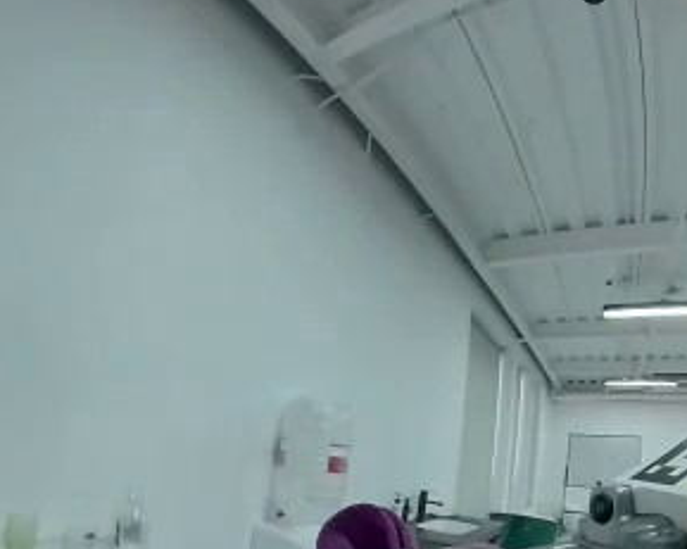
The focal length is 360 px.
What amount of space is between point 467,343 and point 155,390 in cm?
247.5

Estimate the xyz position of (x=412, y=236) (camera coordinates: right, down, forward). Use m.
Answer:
(0.445, -0.259, 2.388)

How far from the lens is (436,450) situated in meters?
2.176

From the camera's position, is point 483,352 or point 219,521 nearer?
point 219,521

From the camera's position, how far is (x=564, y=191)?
2.238 metres

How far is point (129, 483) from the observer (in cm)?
86.4

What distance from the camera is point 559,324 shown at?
150.86 inches

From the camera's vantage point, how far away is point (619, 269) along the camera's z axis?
2721 millimetres

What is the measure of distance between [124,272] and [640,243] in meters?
2.948

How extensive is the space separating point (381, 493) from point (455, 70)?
226.3 centimetres

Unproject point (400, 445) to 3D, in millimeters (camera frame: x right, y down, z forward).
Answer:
(310, 978, 1881)

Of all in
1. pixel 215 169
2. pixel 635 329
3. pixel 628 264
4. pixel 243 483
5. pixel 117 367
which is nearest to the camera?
pixel 117 367

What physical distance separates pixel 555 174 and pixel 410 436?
1946 millimetres

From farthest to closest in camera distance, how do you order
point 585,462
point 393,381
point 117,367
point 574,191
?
point 585,462
point 574,191
point 393,381
point 117,367

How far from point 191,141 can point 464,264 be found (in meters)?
2.409

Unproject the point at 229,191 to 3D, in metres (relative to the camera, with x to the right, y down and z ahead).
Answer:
(-0.419, -0.313, 1.375)

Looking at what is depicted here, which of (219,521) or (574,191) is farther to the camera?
(574,191)

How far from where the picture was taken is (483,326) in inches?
135.43

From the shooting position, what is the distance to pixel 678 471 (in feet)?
0.365

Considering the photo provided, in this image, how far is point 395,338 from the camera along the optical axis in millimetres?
2031

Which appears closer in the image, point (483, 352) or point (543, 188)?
point (543, 188)

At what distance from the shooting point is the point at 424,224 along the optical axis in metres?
2.549

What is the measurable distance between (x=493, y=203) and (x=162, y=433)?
2.475 meters
